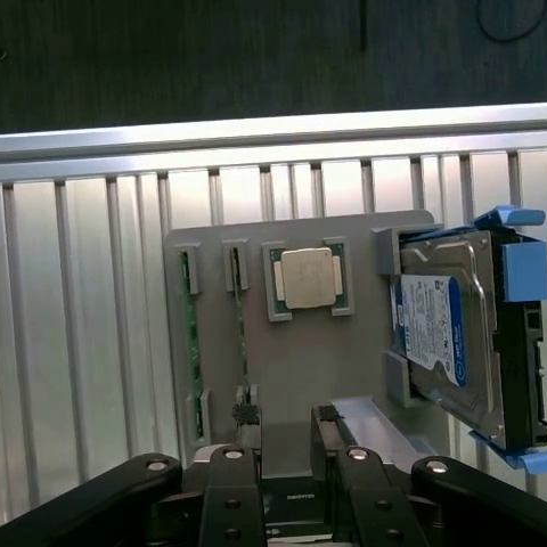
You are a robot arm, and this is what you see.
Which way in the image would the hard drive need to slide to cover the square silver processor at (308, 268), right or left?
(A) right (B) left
B
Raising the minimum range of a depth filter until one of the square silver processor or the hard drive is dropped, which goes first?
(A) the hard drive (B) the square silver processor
A
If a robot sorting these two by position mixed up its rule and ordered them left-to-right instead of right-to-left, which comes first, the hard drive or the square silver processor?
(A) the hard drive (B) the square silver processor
B
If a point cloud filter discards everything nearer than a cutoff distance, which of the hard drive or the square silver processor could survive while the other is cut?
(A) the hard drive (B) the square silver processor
B
